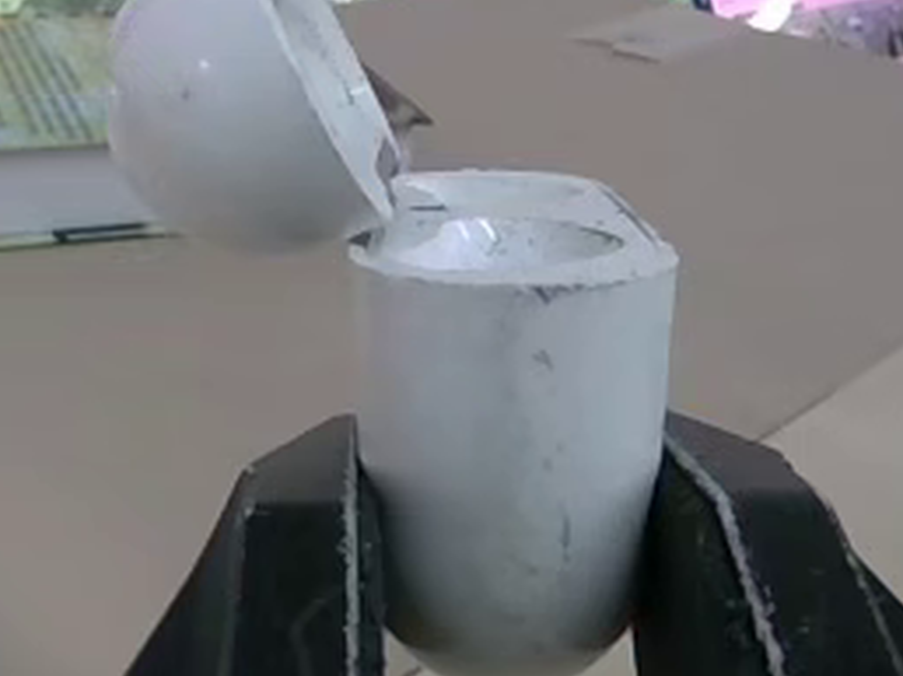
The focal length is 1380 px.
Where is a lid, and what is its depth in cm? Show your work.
Position in the image: (253, 138)
Opposite edges: (117, 164), (349, 48)
Span in the image = √((349 - 117)² + (164 - 48)²) = 259 px
Physical span ≈ 1.7 cm
Depth = focal length × physical span / span in the image = 1380 × 1.7 / 259 = 9.1 cm
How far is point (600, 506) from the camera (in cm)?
8.2
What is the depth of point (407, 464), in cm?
8.3
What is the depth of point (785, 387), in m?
0.331
